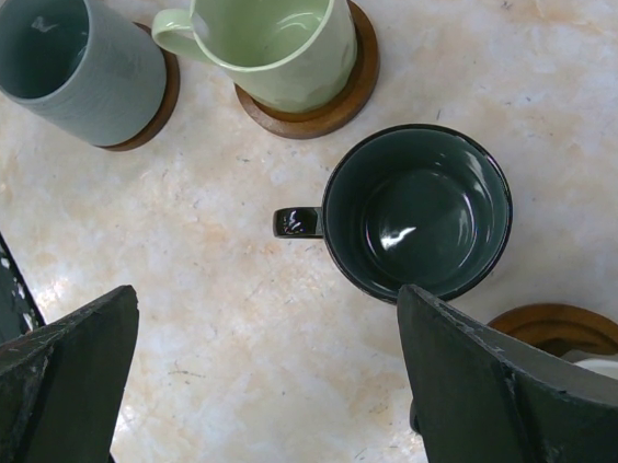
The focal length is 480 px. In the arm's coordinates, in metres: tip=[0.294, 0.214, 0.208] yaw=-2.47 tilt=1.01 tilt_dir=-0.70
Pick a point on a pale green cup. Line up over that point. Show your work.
Pale green cup: at (267, 23)
Spot straight below the gripper: (351, 290)
Error right in the image ≈ -0.054 m
Error up in the image ≈ 0.190 m
Image right, in the arm's axes = (cos(yaw), sin(yaw)) = (cos(-2.47), sin(-2.47)) = (-0.783, -0.622)
Image up, in the arm's axes = (-sin(yaw), cos(yaw)) = (0.622, -0.783)
Move = error right × image right + error up × image up = -0.054 × (-0.783, -0.622) + 0.190 × (0.622, -0.783) = (0.160, -0.115) m
New position = tip + move = (0.294, 0.214) + (0.160, -0.115) = (0.454, 0.099) m
Length of the move = √(0.160² + (-0.115)²) = 0.197 m
Lined up before moving (within 0.02 m)? 0.197 ≥ 0.02, so no
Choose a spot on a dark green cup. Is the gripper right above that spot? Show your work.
Dark green cup: at (410, 220)
Spot straight below the gripper: (351, 290)
Error right in the image ≈ 0.041 m
Error up in the image ≈ 0.045 m
Image right, in the arm's axes = (cos(yaw), sin(yaw)) = (cos(-2.47), sin(-2.47)) = (-0.783, -0.622)
Image up, in the arm's axes = (-sin(yaw), cos(yaw)) = (0.622, -0.783)
Move = error right × image right + error up × image up = 0.041 × (-0.783, -0.622) + 0.045 × (0.622, -0.783) = (-0.004, -0.061) m
New position = tip + move = (0.294, 0.214) + (-0.004, -0.061) = (0.290, 0.153) m
Length of the move = √((-0.004)² + (-0.061)²) = 0.061 m
Lined up (within 0.02 m)? 0.061 ≥ 0.02, so no
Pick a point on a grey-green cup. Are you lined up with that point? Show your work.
Grey-green cup: at (96, 103)
Spot straight below the gripper: (351, 290)
Error right in the image ≈ -0.165 m
Error up in the image ≈ 0.126 m
Image right, in the arm's axes = (cos(yaw), sin(yaw)) = (cos(-2.47), sin(-2.47)) = (-0.783, -0.622)
Image up, in the arm's axes = (-sin(yaw), cos(yaw)) = (0.622, -0.783)
Move = error right × image right + error up × image up = -0.165 × (-0.783, -0.622) + 0.126 × (0.622, -0.783) = (0.208, 0.004) m
New position = tip + move = (0.294, 0.214) + (0.208, 0.004) = (0.502, 0.218) m
Length of the move = √(0.208² + 0.004²) = 0.208 m
Lined up (within 0.02 m)? 0.208 ≥ 0.02, so no
